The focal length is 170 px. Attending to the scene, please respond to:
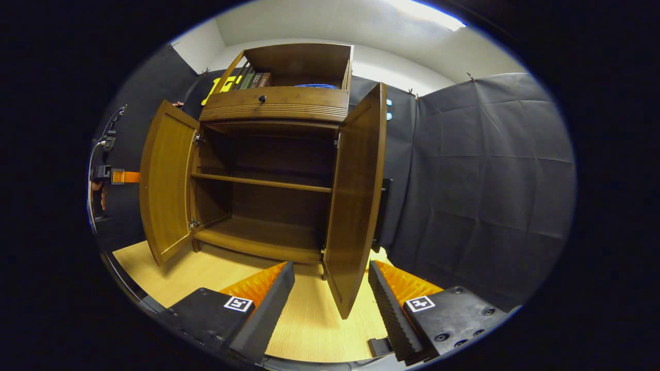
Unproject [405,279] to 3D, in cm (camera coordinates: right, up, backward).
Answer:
(5.4, -7.5, -9.5)

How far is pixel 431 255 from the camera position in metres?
0.796

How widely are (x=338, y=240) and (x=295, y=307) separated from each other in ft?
0.920

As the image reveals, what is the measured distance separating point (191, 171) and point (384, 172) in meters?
1.105

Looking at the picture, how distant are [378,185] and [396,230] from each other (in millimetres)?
1110

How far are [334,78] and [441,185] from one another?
38.05 inches

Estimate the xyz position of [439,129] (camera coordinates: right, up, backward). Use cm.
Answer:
(70.8, 44.3, -84.0)

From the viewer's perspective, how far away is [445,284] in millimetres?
612

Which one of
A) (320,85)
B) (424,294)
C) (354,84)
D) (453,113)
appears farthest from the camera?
(354,84)

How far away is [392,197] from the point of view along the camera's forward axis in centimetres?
113.4

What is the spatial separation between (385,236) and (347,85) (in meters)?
1.144

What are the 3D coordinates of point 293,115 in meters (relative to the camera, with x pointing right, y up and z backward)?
(-0.115, 0.259, -0.450)

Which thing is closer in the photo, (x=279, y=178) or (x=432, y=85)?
(x=279, y=178)

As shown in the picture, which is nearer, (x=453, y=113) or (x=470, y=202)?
(x=470, y=202)

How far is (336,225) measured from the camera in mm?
413

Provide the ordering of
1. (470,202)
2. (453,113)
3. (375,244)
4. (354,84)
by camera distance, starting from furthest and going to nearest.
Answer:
(354,84)
(453,113)
(470,202)
(375,244)

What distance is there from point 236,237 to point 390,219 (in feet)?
3.337

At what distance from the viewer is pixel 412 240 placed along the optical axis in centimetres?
99.3

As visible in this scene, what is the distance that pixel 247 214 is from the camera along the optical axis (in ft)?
2.507

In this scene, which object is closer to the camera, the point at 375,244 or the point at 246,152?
the point at 375,244

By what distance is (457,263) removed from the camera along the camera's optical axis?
594 millimetres

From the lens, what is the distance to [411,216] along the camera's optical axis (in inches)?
40.99

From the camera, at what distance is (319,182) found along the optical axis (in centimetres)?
76.6
